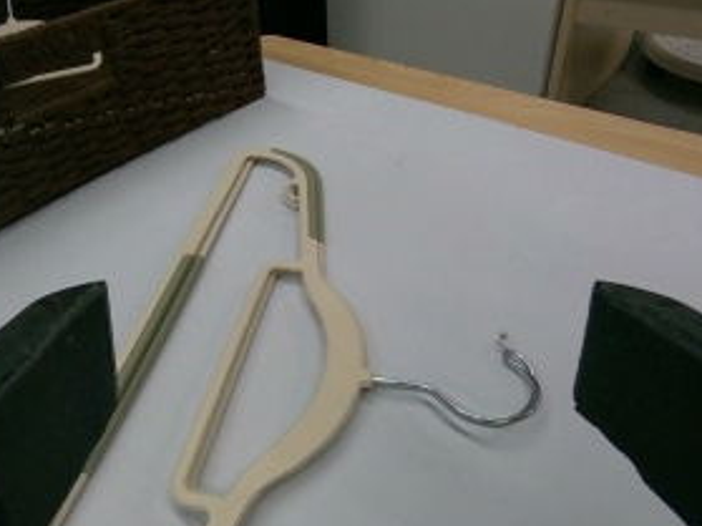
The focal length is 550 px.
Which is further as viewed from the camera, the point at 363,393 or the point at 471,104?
the point at 471,104

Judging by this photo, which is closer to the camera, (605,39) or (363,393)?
(363,393)

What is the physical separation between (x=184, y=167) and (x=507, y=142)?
254 mm

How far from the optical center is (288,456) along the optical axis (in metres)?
0.240

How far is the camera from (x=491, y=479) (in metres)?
0.235

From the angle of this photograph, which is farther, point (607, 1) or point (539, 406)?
point (607, 1)

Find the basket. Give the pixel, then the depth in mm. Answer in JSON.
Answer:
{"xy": [18, 134], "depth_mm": 360}

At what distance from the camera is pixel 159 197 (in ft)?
1.326

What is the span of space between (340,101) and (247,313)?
0.271m

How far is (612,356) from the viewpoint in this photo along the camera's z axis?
0.303 ft

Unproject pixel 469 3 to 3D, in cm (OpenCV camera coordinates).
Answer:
(30.7, -68.3, 148.4)

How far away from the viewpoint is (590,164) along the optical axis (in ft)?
1.329

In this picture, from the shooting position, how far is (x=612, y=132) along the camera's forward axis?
476 mm

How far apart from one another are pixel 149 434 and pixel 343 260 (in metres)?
0.153

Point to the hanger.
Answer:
(335, 335)

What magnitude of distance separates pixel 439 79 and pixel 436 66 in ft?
3.790

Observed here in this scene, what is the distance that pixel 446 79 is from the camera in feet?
1.871

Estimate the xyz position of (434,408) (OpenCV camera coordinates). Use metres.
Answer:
(0.038, 0.069, 0.261)

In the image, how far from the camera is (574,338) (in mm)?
290
